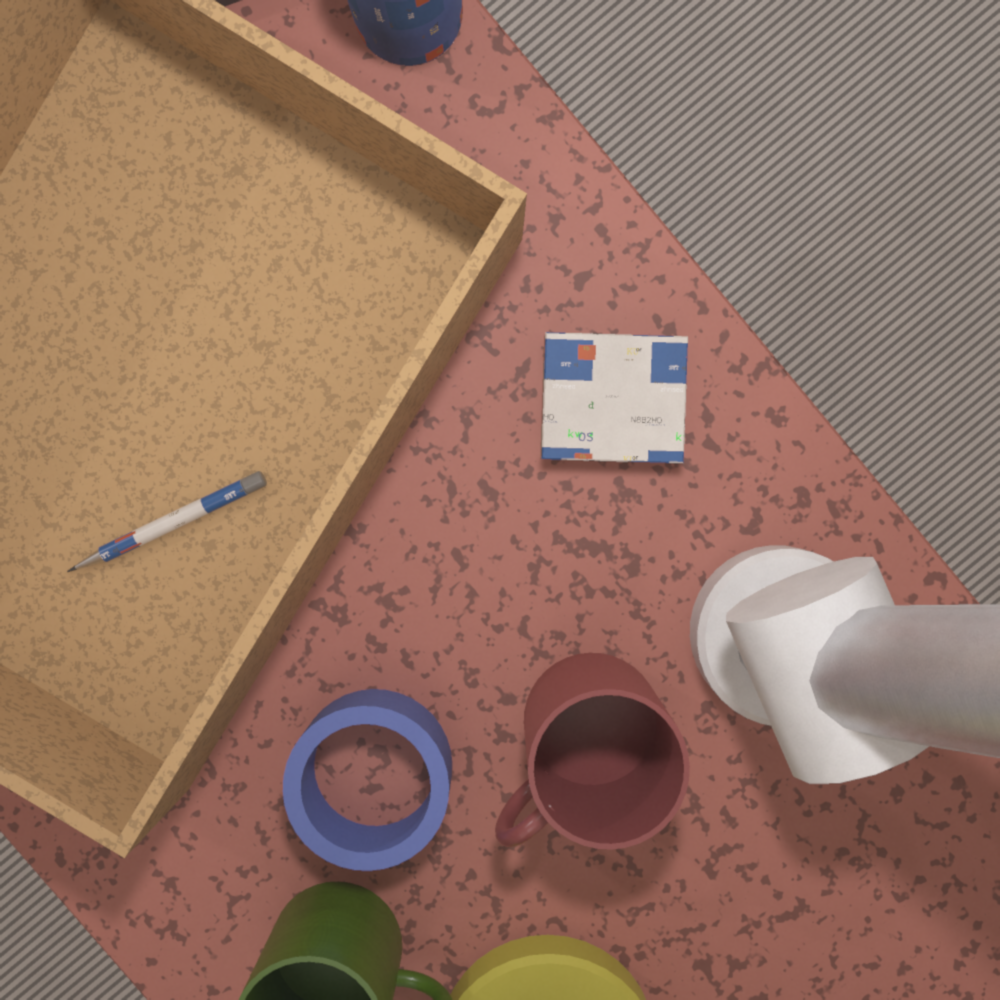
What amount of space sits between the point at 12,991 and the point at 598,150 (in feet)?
4.12

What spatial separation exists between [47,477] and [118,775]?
0.19 metres

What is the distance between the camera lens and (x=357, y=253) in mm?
684

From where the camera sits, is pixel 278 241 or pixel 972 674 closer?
pixel 972 674

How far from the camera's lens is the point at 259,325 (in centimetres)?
68.6

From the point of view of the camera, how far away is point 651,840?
2.300 ft

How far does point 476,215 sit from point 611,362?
0.383 ft

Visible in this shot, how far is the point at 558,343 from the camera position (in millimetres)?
664

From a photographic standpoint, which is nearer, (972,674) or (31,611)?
(972,674)

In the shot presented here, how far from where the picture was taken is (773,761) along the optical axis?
2.294 feet

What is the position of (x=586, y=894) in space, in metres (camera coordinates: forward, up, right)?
(0.702, -0.248, 0.054)

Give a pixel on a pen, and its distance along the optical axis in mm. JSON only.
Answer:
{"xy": [174, 520], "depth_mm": 680}

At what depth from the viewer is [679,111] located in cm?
133.3

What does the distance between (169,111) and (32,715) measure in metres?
0.37

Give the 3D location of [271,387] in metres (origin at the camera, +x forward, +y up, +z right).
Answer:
(0.688, 0.069, -0.140)

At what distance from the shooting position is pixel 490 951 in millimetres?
699

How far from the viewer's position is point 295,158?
0.68m
